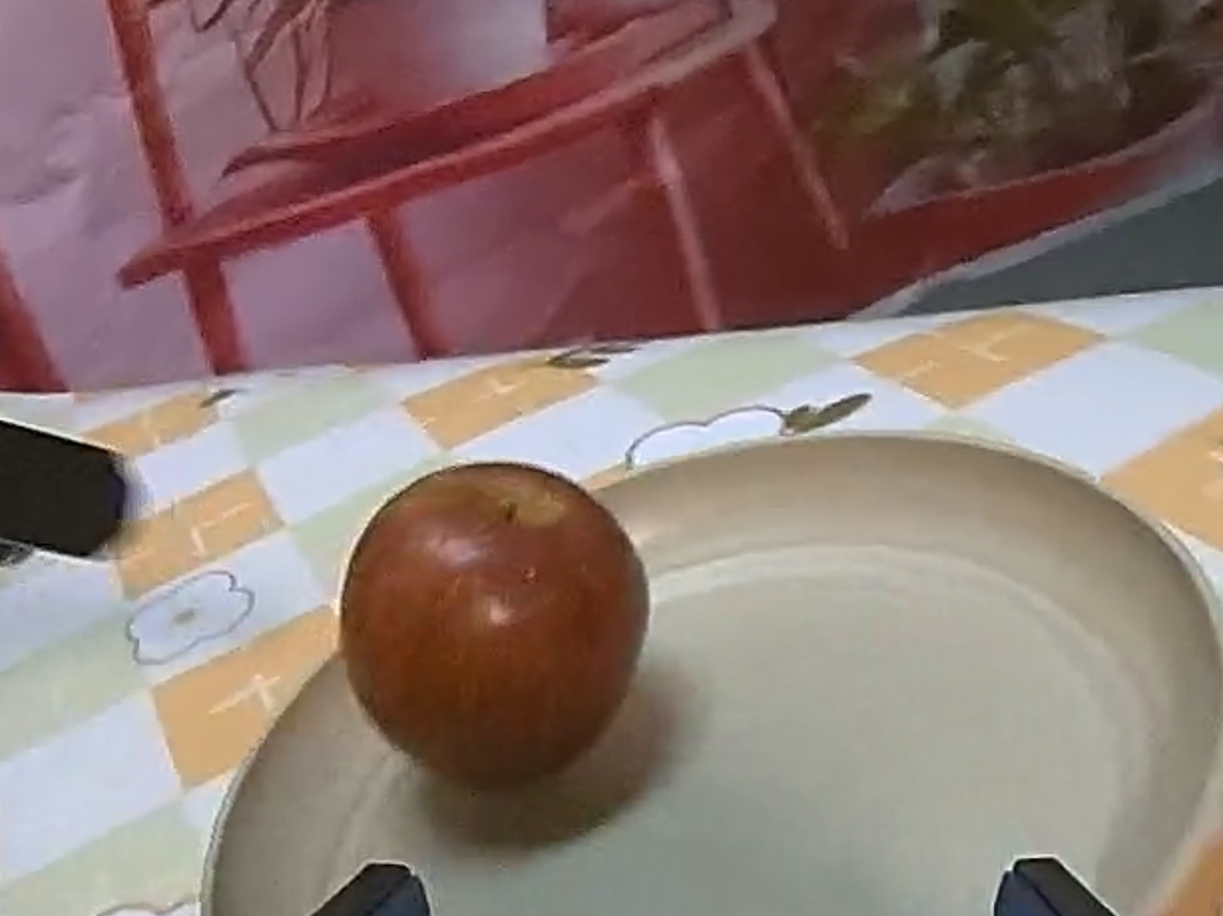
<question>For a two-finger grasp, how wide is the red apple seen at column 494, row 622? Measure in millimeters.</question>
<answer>60 mm</answer>
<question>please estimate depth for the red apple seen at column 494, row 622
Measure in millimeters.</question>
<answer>267 mm</answer>
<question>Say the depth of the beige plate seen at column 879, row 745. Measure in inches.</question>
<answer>11.2 in</answer>
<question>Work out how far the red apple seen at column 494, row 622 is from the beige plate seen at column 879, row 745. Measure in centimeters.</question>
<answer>7.7 cm</answer>
